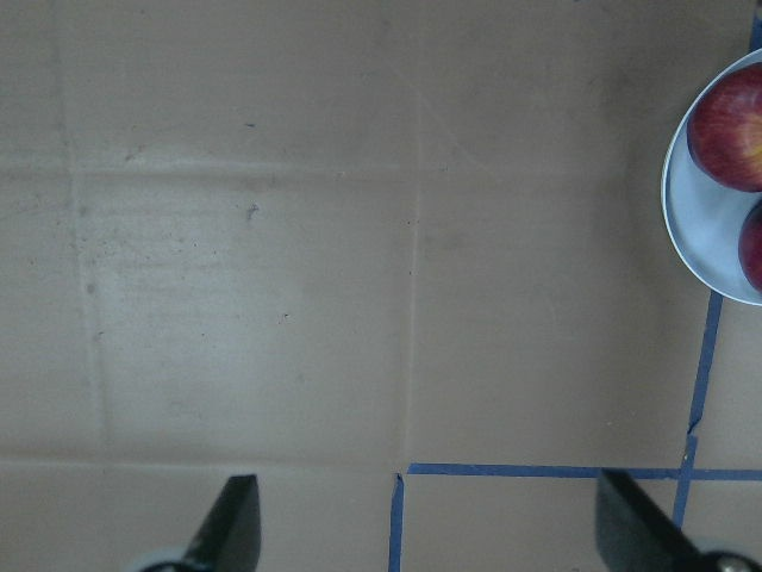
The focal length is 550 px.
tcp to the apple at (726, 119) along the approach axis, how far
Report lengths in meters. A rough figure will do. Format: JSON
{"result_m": 0.18}

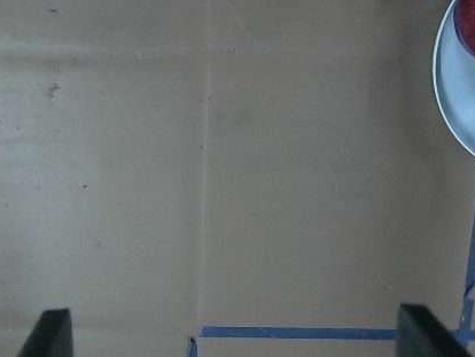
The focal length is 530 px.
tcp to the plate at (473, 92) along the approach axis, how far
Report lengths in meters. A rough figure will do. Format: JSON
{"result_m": 0.26}

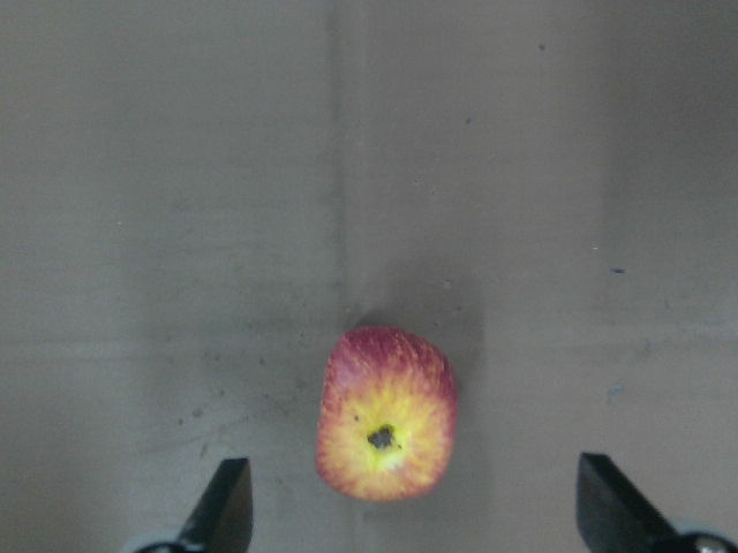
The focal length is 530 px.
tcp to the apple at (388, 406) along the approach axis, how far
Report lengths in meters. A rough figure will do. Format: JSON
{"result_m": 0.04}

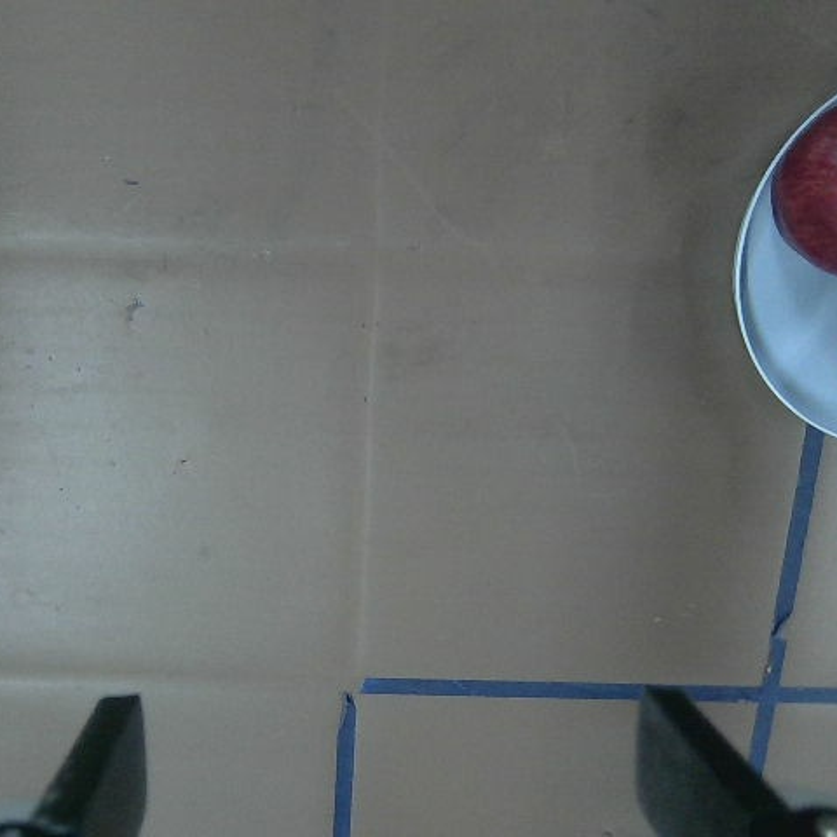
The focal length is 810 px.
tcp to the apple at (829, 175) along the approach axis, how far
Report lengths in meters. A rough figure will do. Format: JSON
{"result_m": 0.18}

